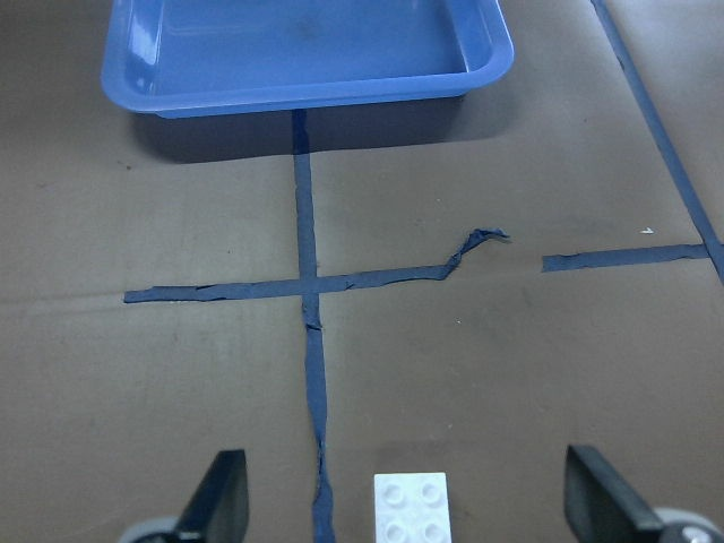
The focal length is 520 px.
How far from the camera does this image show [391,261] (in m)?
0.30

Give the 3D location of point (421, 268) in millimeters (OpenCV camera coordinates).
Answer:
(30, 0, 299)

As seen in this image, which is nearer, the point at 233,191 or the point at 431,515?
the point at 431,515

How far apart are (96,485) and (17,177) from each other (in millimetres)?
205

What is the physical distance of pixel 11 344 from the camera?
277 millimetres

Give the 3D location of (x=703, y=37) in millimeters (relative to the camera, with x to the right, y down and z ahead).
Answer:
(252, -173, 391)

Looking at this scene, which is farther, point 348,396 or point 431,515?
point 348,396

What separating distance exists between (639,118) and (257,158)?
0.26 meters

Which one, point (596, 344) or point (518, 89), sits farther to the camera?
point (518, 89)

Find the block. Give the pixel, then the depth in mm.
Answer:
[413,513], 220 mm

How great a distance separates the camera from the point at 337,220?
12.38 inches

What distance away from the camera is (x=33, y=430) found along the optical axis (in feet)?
0.84

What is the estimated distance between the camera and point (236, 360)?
0.897 feet

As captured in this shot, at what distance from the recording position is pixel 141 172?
1.087ft

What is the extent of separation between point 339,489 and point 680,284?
0.712 feet

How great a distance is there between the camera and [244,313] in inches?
11.25

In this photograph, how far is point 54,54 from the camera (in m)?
0.39

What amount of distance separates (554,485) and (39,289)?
0.954ft
